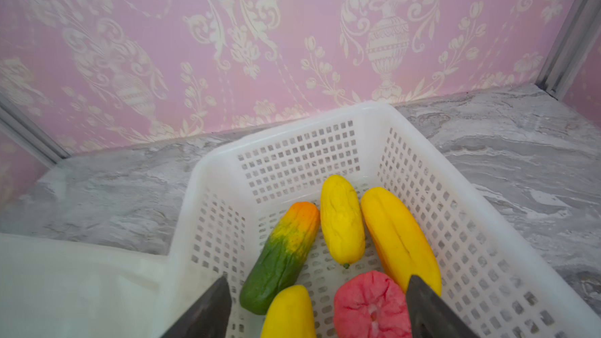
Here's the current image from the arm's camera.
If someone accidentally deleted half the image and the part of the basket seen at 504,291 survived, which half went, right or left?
Left.
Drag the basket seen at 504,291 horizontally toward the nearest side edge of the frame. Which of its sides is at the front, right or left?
Right.
